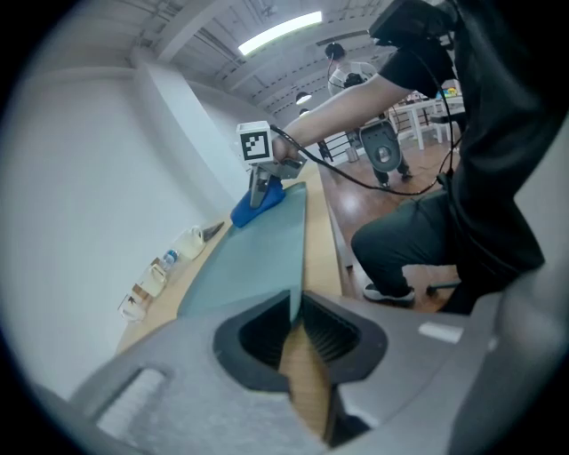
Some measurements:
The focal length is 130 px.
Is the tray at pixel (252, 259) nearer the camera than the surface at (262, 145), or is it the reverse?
the tray at pixel (252, 259)
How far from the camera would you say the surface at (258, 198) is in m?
Somewhere near 0.314 m.
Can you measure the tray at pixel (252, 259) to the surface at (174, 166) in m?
About 1.275 m.
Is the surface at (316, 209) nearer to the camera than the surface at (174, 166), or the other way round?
It looks like the surface at (316, 209) is nearer.
